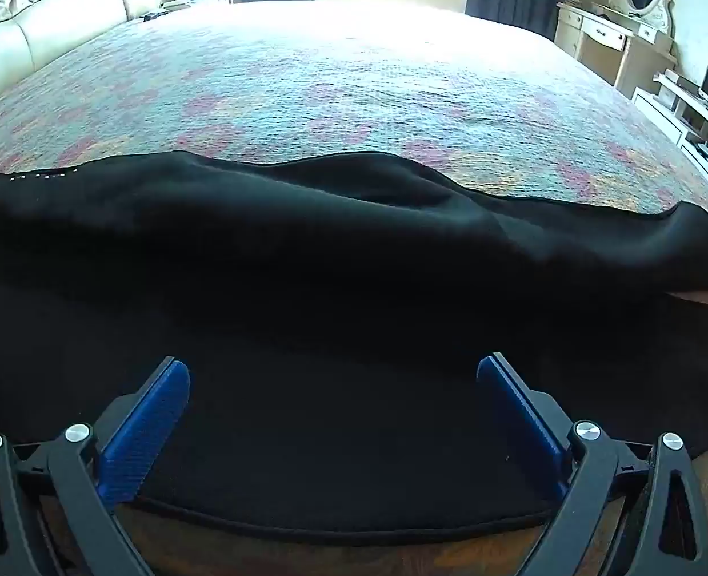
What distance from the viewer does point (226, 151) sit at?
274 mm

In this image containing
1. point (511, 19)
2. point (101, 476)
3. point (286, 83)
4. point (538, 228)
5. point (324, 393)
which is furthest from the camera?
point (511, 19)

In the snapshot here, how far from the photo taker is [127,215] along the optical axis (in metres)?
0.193

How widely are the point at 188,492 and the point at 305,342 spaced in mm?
97

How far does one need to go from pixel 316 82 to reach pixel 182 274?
0.316 meters

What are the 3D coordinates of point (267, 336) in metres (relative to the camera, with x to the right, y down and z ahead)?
(-0.045, 0.026, 0.181)

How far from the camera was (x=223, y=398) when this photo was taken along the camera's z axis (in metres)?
0.156

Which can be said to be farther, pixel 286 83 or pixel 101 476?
pixel 286 83

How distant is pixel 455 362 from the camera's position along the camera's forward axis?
0.591 feet

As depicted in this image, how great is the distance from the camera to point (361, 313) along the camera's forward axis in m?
0.195

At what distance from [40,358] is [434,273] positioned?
248 millimetres

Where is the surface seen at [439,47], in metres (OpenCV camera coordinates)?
(0.179, -0.472, 0.565)

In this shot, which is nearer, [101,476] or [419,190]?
[101,476]

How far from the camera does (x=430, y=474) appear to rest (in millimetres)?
142

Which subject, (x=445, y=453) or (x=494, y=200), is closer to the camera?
(x=445, y=453)

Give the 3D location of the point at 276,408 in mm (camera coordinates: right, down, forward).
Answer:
(-36, 57, 157)

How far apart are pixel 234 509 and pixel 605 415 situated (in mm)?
203

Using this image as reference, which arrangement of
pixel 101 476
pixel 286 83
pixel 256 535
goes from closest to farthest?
pixel 101 476, pixel 256 535, pixel 286 83

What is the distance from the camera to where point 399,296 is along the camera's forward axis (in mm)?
204

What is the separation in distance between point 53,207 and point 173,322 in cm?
15.1

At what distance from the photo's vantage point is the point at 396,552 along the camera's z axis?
121 mm

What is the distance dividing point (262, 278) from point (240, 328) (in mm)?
35

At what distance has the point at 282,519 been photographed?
124 millimetres
